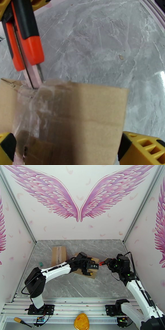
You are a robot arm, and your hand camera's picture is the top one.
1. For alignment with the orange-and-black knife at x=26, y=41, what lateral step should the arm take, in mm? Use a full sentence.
The TCP must translate sideways to align with the orange-and-black knife at x=26, y=41, by 30 mm to the left.
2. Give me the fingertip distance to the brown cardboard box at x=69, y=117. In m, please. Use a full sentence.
The gap between the jaw tips and the brown cardboard box at x=69, y=117 is about 0.03 m.
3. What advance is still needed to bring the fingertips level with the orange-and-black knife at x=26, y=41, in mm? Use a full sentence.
Counting only the direction the gripper points, the orange-and-black knife at x=26, y=41 is ahead of the jaw tips by 22 mm.
